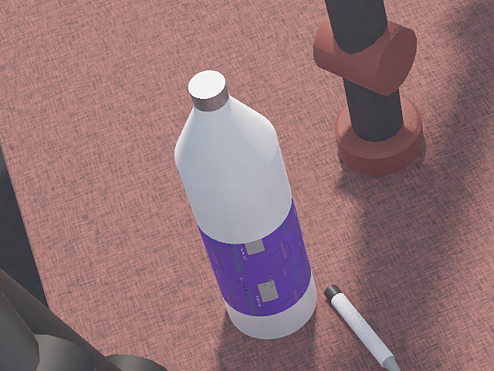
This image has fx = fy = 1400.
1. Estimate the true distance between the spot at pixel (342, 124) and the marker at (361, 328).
0.23 m
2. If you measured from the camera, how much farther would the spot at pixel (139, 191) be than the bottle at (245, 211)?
0.30 m
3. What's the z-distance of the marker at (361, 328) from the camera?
1.29 m
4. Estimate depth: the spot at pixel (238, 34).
1.58 m
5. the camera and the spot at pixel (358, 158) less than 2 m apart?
yes
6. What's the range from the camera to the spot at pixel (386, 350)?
1.27 m
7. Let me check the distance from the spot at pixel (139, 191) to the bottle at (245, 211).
0.32 m
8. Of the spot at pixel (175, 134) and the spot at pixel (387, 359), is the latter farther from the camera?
no
